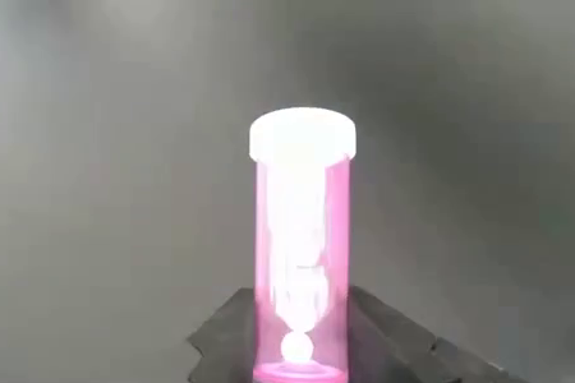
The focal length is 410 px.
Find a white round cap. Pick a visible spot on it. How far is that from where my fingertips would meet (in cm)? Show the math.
Where the fingertips would meet: pixel (295, 302), depth ≈ 10.9 cm
White round cap: pixel (302, 135), depth ≈ 9.5 cm
Forward = object depth − fingertip depth = 9.5 − 10.9 = -1.4 cm
Right of the fingertips ≈ 0.0 cm
Down from the fingertips ≈ -4.1 cm
Straight-line distance = √(forward² + right² + down²) = √((-1.4)² + 0.0² + (-4.1)²) = 4.3 cm
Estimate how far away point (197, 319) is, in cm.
21.2
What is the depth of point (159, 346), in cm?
21.3
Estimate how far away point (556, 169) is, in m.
0.189
